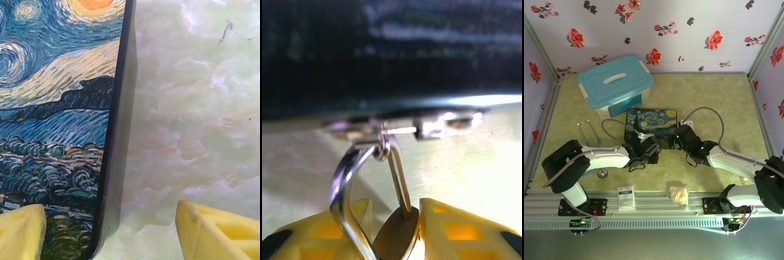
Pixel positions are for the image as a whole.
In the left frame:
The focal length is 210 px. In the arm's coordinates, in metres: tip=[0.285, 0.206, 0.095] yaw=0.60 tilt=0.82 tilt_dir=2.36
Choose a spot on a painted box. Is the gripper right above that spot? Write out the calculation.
Painted box: pixel (13, 108)
Going straight down, the gripper lands at: (110, 213)
Offset right in the image ~ -0.054 m
Offset up in the image ~ 0.056 m
Image right, in the arm's axes = (cos(yaw), sin(yaw)) = (cos(0.60), sin(0.60)) = (0.825, 0.565)
Image up, in the arm's axes = (-sin(yaw), cos(yaw)) = (-0.565, 0.825)
Move = offset right * image right + offset up * image up = -0.054 * (0.825, 0.565) + 0.056 * (-0.565, 0.825) = (-0.076, 0.016) m
Target = tip + move = (0.285, 0.206) + (-0.076, 0.016) = (0.209, 0.222) m
Distance to move = sqrt((-0.076)**2 + 0.016**2) = 0.078 m
Lined up (within 0.02 m)? 0.078 >= 0.02, so no
